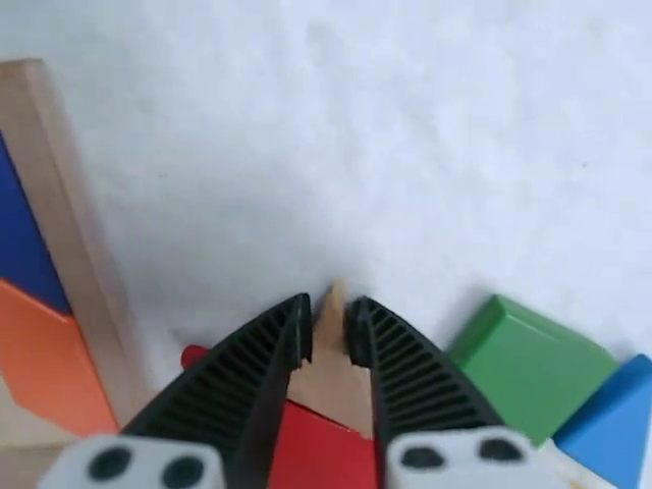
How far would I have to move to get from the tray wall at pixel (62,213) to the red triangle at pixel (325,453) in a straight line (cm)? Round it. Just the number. 10
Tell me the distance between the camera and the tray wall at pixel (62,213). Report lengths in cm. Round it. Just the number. 11
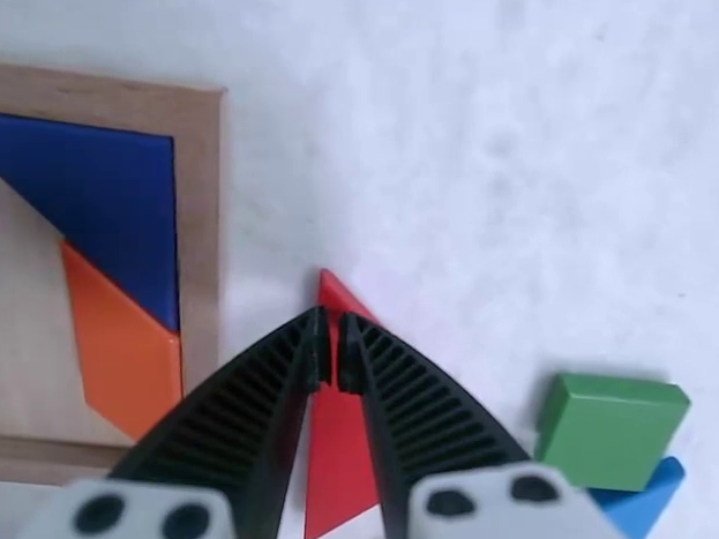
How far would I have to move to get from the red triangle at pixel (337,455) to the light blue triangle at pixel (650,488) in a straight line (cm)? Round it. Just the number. 9
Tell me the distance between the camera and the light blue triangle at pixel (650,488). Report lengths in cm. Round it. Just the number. 15
